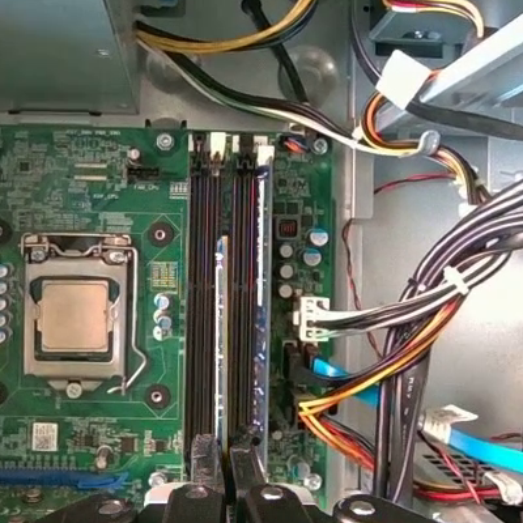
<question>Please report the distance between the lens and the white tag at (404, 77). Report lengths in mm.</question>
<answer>173 millimetres</answer>
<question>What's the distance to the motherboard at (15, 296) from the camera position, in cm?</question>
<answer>23.9 centimetres</answer>
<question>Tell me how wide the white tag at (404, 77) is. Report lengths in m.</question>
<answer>0.014 metres</answer>
